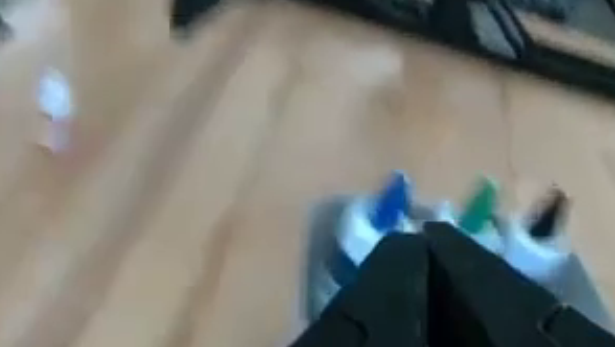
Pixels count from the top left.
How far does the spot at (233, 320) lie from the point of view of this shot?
34.9cm or so.
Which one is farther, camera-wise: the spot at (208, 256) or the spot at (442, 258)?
The spot at (208, 256).
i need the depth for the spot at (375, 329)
7.0cm.
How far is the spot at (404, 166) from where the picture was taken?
Its depth is about 50.0cm.
